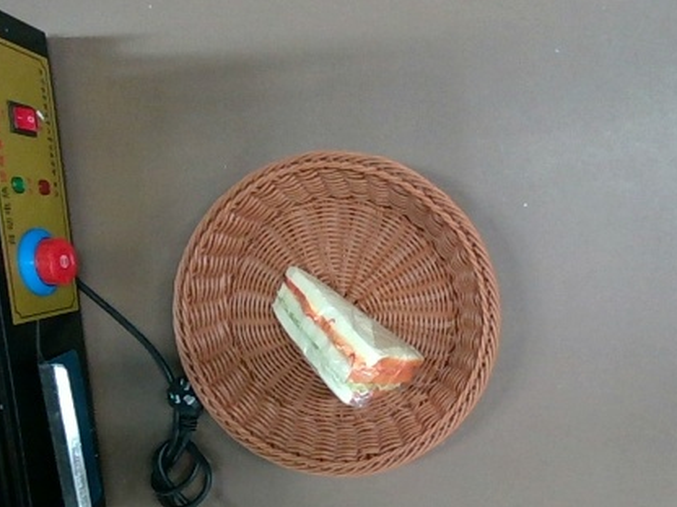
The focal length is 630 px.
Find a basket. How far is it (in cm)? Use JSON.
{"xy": [248, 260], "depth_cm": 59.4}
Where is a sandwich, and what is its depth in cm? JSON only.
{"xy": [345, 337], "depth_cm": 51.3}
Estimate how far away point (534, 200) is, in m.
0.596
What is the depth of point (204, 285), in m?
0.573
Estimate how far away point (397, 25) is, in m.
0.571
